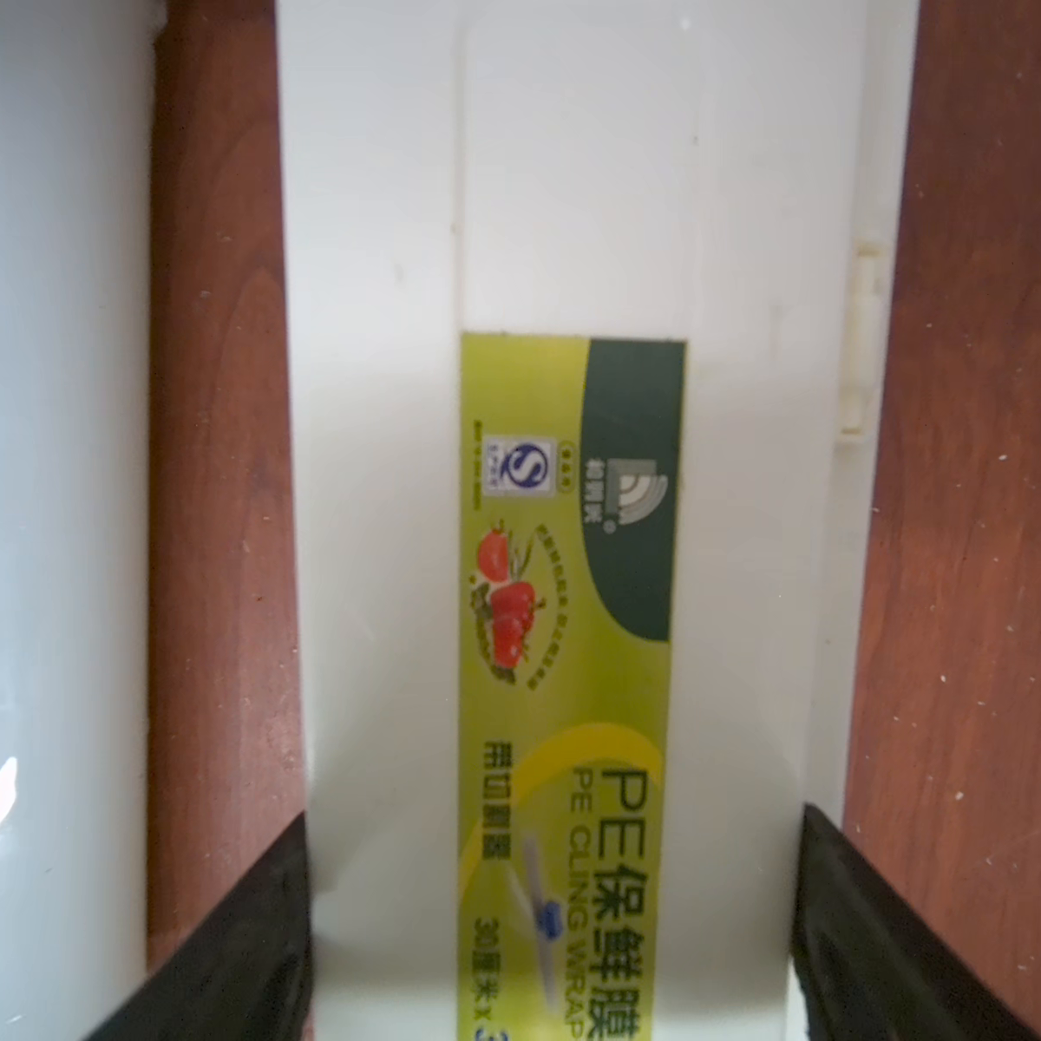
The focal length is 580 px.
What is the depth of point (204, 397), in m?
0.169
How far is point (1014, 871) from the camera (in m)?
0.185
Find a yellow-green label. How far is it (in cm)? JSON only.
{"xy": [567, 406], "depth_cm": 7.5}
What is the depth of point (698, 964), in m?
0.085
